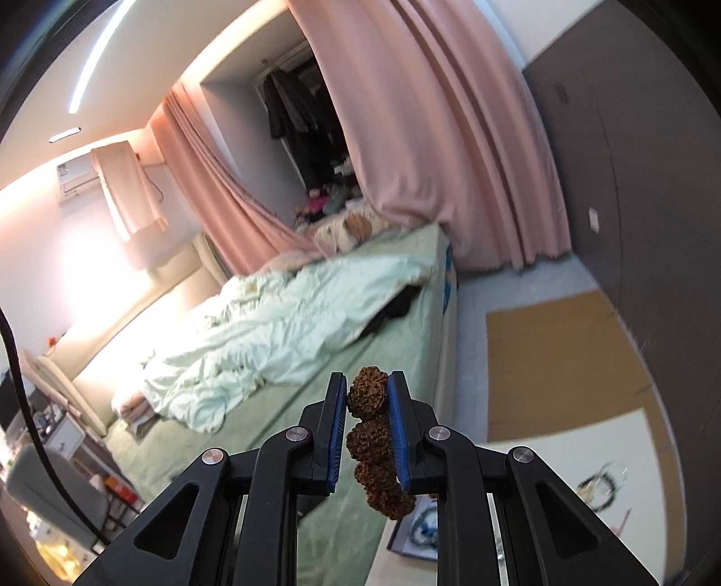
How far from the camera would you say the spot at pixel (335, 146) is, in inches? Around 80 inches.
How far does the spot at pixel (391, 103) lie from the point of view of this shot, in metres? The spot at pixel (391, 103) sits about 1.19 metres away.
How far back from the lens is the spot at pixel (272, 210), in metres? Estimated at 2.09 metres.
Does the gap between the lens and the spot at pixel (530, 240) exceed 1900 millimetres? No.
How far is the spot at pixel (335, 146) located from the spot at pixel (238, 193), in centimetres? Close to 89 centimetres.
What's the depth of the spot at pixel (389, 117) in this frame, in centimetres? Its depth is about 123 centimetres.
